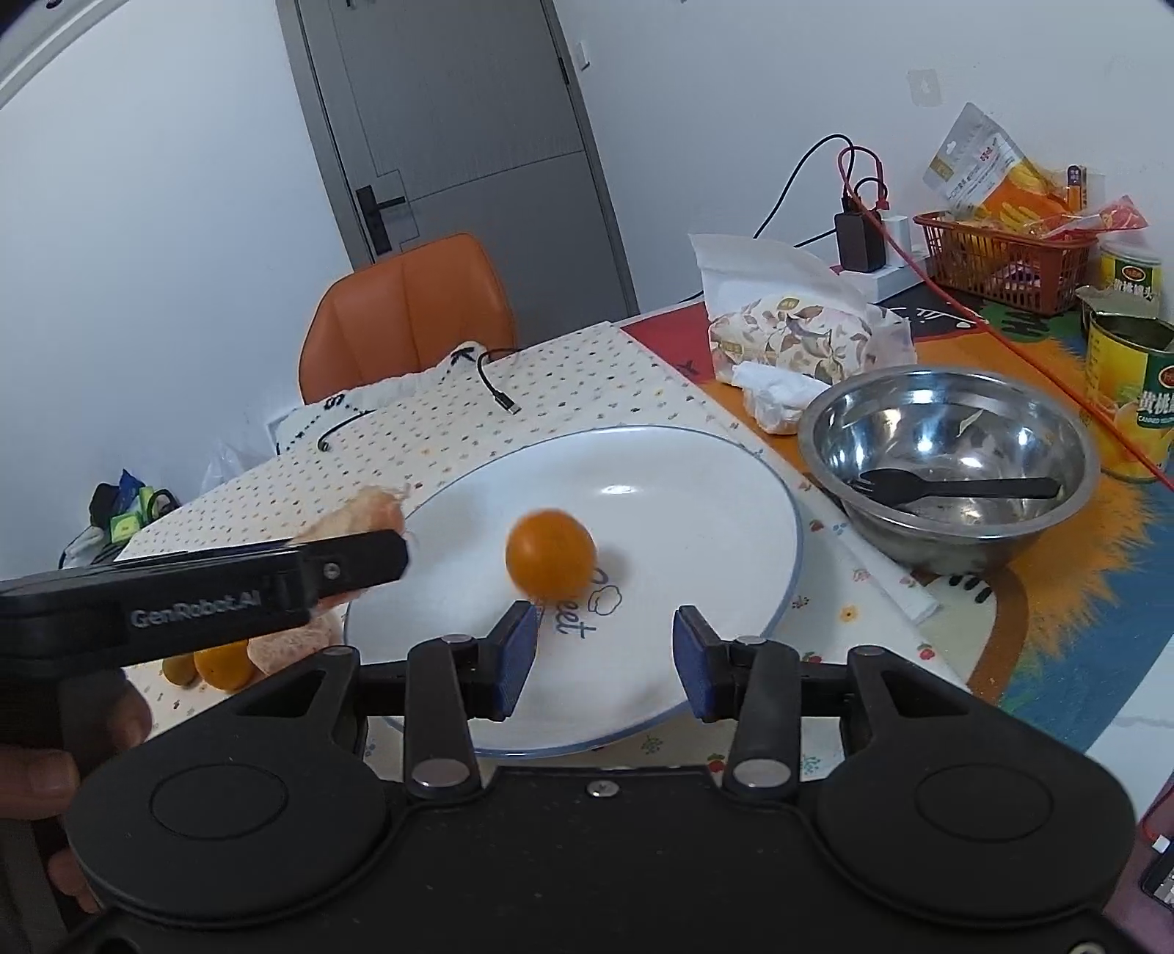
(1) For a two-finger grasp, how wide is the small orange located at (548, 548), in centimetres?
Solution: Probably around 3.9 centimetres.
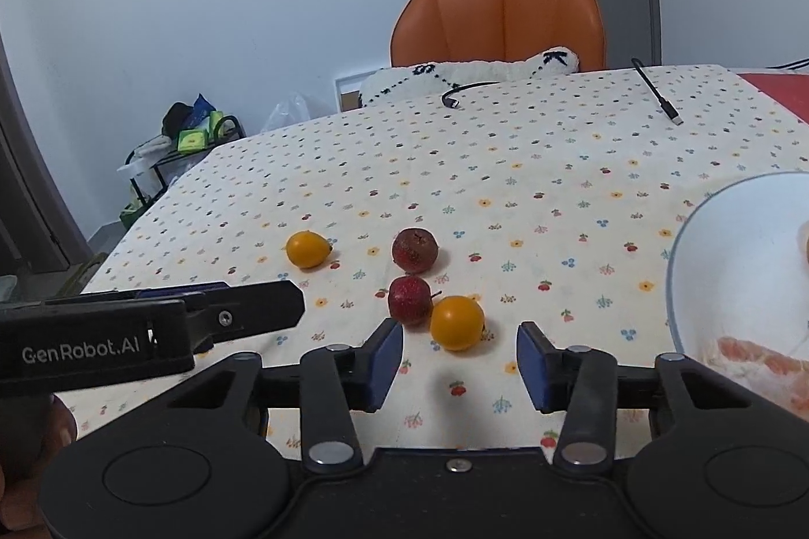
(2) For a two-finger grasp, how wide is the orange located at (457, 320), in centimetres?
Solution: Probably around 2.3 centimetres.
